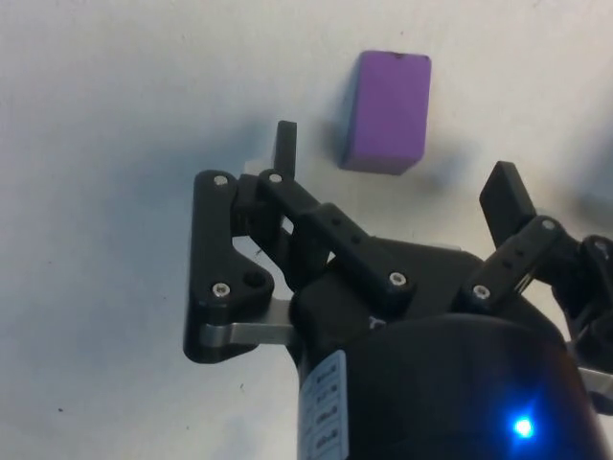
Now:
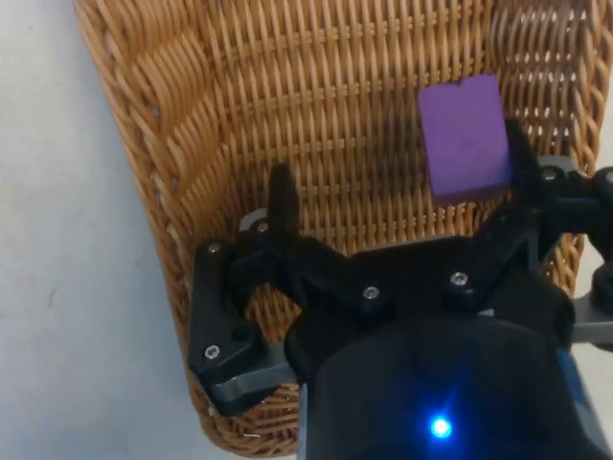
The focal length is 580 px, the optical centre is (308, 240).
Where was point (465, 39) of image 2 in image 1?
out of view
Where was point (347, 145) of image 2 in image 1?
out of view
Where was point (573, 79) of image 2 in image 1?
out of view
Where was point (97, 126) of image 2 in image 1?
out of view
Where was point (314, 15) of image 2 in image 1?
out of view
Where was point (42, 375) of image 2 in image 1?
[435, 97]
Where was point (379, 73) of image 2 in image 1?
out of view
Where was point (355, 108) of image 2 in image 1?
out of view
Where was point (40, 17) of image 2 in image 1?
out of view
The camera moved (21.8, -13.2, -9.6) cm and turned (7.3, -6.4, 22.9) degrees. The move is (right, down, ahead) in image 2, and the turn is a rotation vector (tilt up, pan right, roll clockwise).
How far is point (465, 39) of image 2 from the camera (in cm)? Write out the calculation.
Match in image 1: out of view, so can't triangulate
Depth ~ 27.1 cm
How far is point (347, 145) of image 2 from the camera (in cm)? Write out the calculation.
Match in image 1: out of view, so can't triangulate
Depth ~ 28.7 cm
